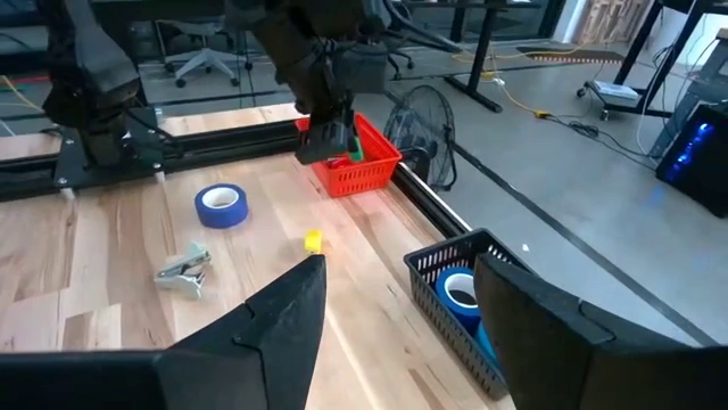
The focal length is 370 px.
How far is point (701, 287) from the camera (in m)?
1.660
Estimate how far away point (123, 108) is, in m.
0.470
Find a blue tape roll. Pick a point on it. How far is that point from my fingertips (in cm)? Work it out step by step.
Where the fingertips would meet: pixel (406, 267), depth ≈ 10.9 cm
Blue tape roll: pixel (221, 199), depth ≈ 47.0 cm
Forward = object depth - fingertip depth = 47.0 - 10.9 = 36.1 cm
Right of the fingertips ≈ -20.2 cm
Down from the fingertips ≈ -2.5 cm
Total distance = √(forward² + right² + down²) = √(36.1² + (-20.2)² + (-2.5)²) = 41.4 cm
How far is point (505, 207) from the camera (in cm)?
201.2
